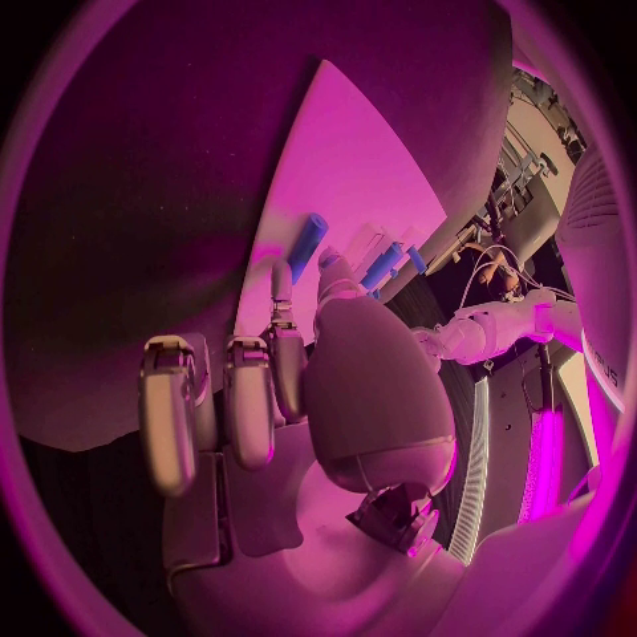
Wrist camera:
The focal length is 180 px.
The spot at pixel (254, 239) appears at a camera distance of 108 mm.
In the real scene, the spot at pixel (254, 239) and the spot at pixel (331, 239) are separated by 69 mm, point to point.
The estimated depth of the spot at pixel (331, 239) from the camera is 149 mm.
The depth of the spot at pixel (274, 259) is 128 mm.
Straight-line distance, the spot at pixel (274, 259) to the spot at pixel (247, 324): 77 mm.
